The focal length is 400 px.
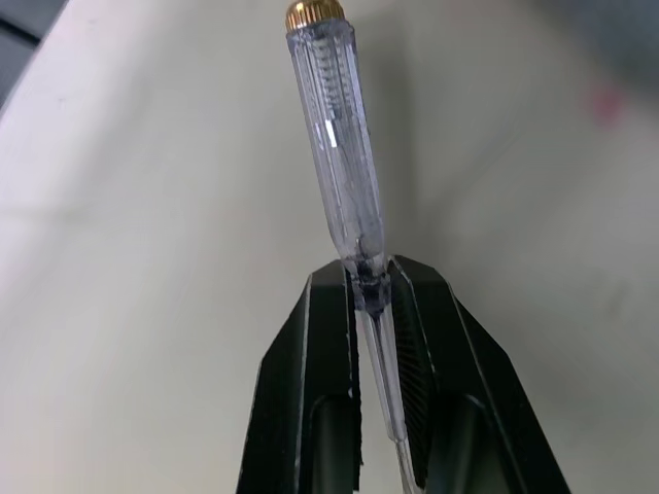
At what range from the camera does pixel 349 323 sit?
7.0 centimetres

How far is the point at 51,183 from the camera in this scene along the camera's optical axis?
10.7cm

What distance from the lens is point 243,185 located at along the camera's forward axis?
10.1cm

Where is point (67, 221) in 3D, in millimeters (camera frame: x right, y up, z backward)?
(-72, 7, -108)

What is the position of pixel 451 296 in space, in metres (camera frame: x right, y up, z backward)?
(0.023, -0.009, -0.076)

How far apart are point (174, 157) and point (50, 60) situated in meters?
0.040

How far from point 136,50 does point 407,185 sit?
0.249ft

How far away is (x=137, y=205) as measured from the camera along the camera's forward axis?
0.349ft

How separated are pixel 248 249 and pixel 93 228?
4.4cm

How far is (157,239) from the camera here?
4.23 inches

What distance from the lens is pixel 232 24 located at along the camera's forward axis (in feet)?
0.313

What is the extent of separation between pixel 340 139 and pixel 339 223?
0.061 ft

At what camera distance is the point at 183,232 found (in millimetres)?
106

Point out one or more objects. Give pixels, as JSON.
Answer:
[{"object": "clear screwdriver", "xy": [335, 134]}]

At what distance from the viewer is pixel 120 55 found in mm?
101

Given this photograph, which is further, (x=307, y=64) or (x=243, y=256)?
(x=243, y=256)
